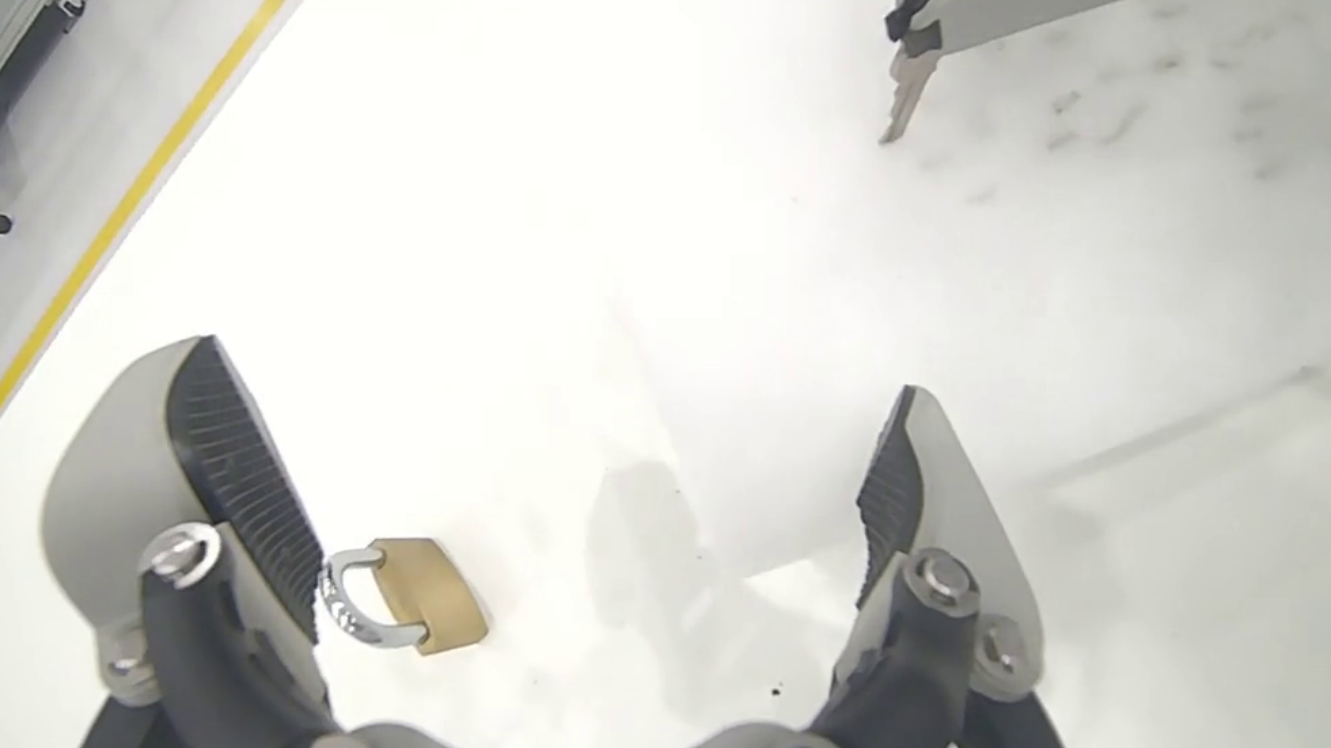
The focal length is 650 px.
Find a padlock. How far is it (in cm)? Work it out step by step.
Position in the image: (423, 587)
Endpoints: (400, 539), (454, 648)
Size in pixels = √((454 - 400)² + (648 - 539)²) = 122 px
Physical size ≈ 4.3 cm
Distance from the camera = focal length × physical size / size in pixels = 650 × 4.3 / 122 = 22.9 cm
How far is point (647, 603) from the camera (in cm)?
21.9
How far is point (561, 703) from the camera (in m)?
0.223
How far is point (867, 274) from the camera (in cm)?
21.4
